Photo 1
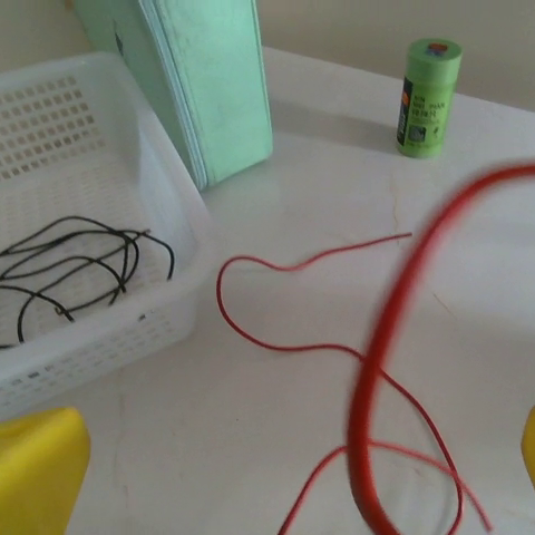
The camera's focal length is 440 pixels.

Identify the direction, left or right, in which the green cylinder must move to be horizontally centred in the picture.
left
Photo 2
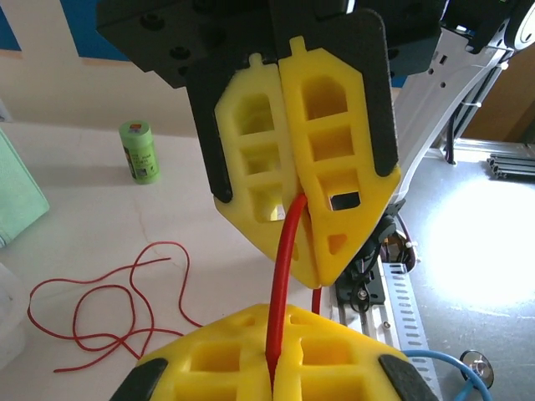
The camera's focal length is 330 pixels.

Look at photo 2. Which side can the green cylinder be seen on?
left
